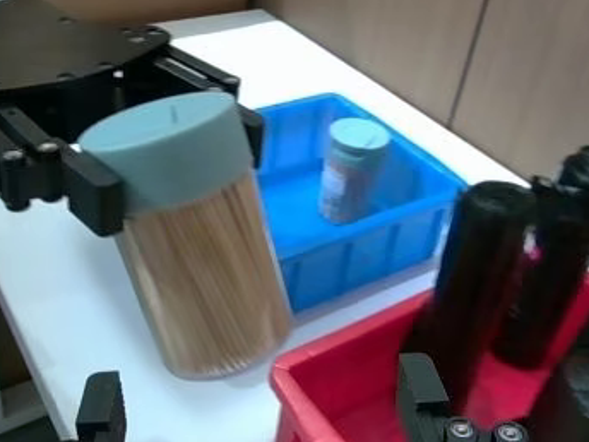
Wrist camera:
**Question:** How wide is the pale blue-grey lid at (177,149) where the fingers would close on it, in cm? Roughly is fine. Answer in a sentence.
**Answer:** A gripper closing on the pale blue-grey lid at (177,149) needs an opening of about 4 centimetres.

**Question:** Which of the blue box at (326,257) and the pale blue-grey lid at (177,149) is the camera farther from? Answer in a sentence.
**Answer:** In this photo, of the blue box at (326,257) and the pale blue-grey lid at (177,149), the more distant one is the blue box.

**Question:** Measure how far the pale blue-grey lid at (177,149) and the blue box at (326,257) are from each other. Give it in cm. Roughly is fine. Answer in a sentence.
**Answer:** The 3D distance between the pale blue-grey lid at (177,149) and the blue box at (326,257) comes to 31 centimetres.

